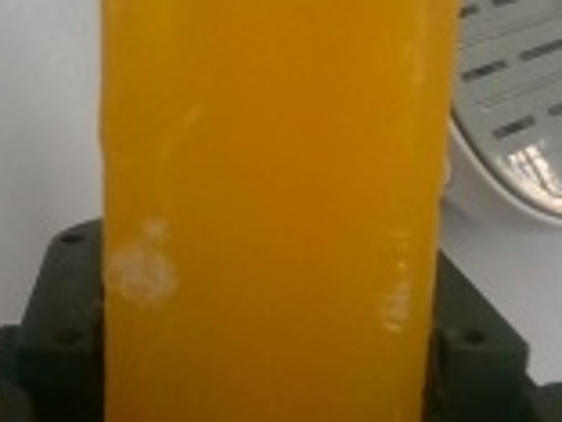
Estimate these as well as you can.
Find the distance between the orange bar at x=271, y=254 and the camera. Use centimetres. 7.2 cm
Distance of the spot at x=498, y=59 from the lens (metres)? 0.218 m
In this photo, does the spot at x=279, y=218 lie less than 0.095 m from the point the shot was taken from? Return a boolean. true
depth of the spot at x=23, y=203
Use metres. 0.216 m
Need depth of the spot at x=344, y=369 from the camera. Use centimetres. 7.4 cm
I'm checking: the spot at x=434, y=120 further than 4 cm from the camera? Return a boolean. true
